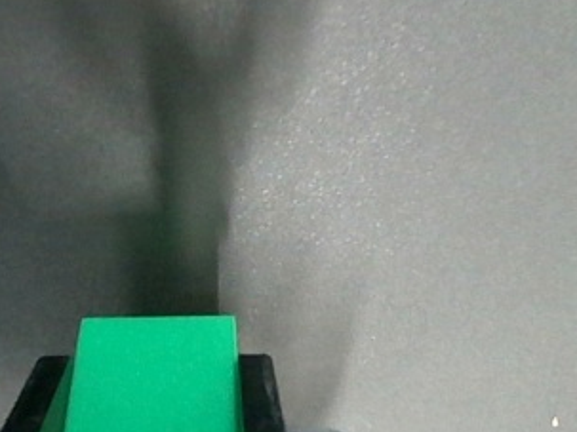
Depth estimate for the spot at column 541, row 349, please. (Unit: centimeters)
roughly 21.1 cm
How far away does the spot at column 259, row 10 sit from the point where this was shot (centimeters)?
roughly 13.5 cm
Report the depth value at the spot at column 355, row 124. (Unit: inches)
roughly 6.1 in
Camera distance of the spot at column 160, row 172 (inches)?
roughly 6.1 in
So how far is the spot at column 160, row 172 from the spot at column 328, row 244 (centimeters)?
roughly 4.4 cm
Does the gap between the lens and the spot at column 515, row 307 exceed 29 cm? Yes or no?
no
